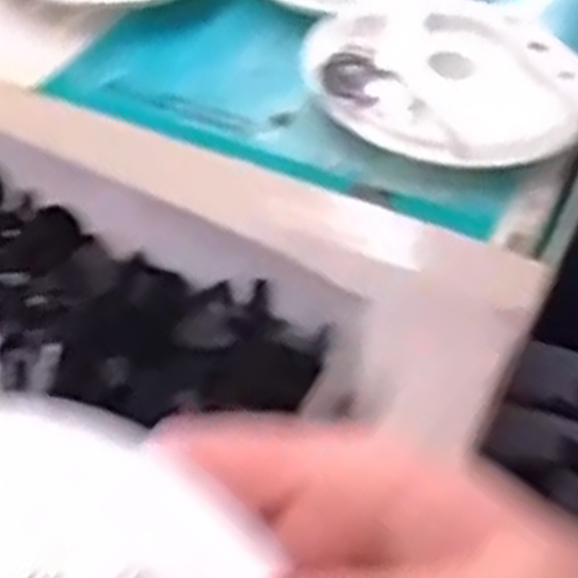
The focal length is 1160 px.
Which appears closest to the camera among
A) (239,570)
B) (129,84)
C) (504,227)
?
(239,570)

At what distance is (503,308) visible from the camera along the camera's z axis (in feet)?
1.44

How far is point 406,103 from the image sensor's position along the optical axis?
48.5cm

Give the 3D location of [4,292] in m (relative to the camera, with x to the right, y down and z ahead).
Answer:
(-0.100, 0.001, 0.404)

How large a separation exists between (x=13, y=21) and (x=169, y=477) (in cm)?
40.4

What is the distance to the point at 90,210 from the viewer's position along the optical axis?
41.8 centimetres

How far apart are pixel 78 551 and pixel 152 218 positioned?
22.8 centimetres

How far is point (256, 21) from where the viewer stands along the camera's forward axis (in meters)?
0.57

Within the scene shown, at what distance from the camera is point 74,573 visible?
0.624 feet

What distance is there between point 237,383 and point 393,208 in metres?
0.15

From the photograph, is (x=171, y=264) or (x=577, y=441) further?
(x=577, y=441)

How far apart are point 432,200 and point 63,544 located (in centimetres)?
31.2

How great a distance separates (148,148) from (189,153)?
18 millimetres

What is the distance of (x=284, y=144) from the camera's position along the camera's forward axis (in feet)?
1.66

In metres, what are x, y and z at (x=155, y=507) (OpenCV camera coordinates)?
(-0.023, 0.037, 0.197)

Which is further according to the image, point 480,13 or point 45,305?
point 480,13

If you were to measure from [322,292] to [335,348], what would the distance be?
0.02 meters

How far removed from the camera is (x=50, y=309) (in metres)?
0.40

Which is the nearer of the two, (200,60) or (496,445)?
(200,60)

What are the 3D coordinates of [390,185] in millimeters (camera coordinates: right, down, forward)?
(42, -43, 487)

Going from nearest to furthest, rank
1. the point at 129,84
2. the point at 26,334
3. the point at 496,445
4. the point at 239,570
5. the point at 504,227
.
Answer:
the point at 239,570
the point at 26,334
the point at 504,227
the point at 129,84
the point at 496,445

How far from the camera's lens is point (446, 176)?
19.07 inches

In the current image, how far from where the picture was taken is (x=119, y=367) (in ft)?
1.20
